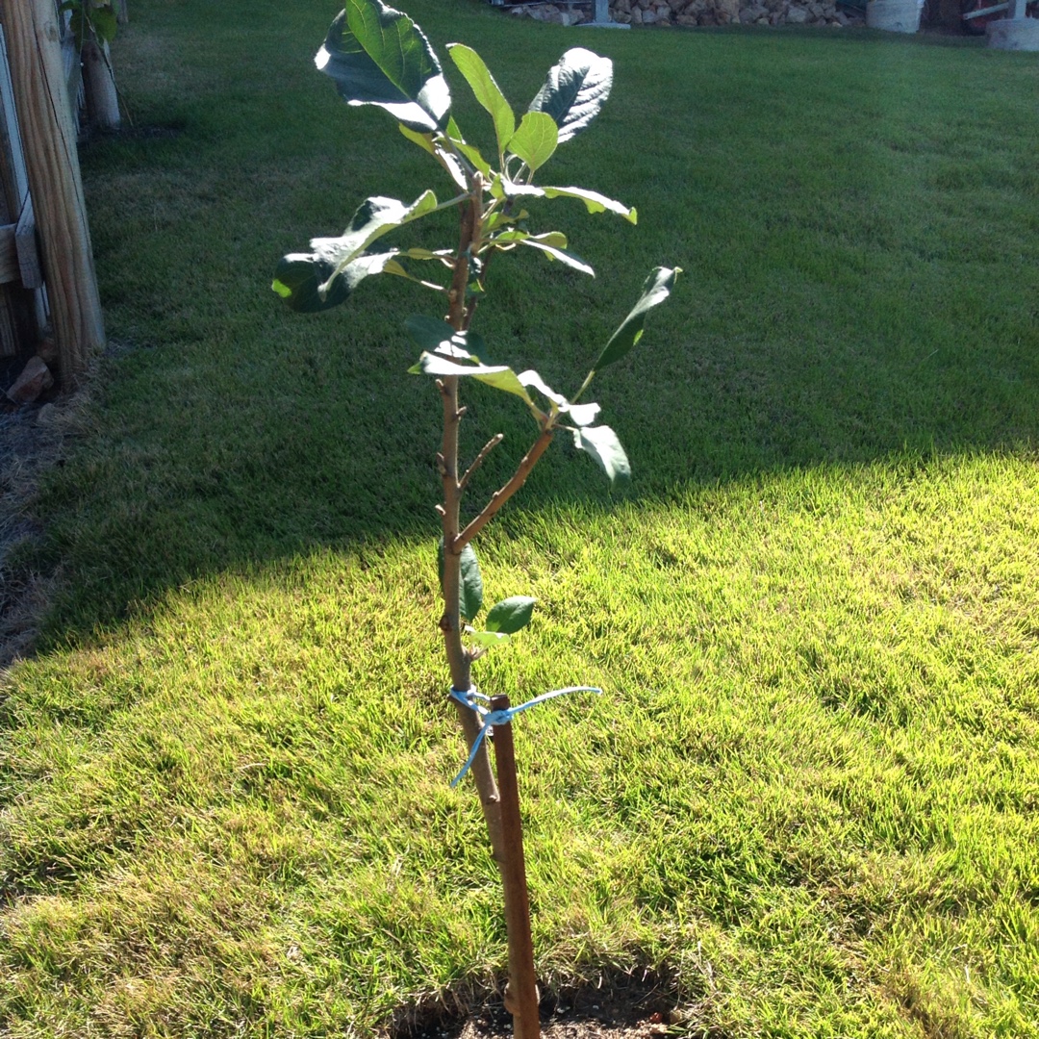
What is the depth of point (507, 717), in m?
1.202
